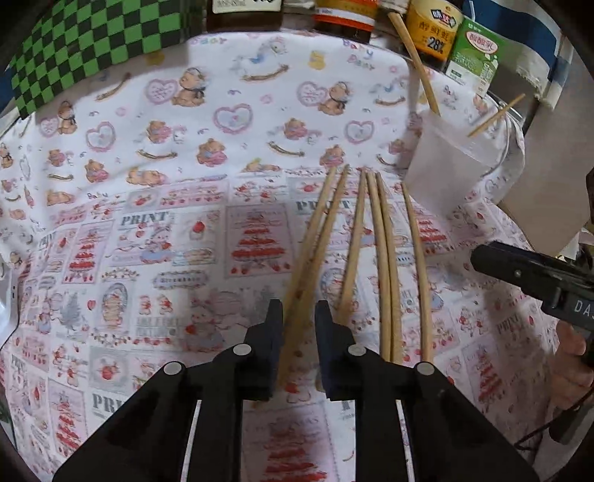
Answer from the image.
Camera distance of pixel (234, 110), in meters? The camera is 0.168m from pixel (234, 110).
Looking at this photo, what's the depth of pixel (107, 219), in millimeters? 174mm.
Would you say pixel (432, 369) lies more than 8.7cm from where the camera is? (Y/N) N.
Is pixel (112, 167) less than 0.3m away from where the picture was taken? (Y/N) Y.
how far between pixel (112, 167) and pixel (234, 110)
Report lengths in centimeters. About 13.7cm.
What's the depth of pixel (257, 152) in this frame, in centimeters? Approximately 21.4cm.
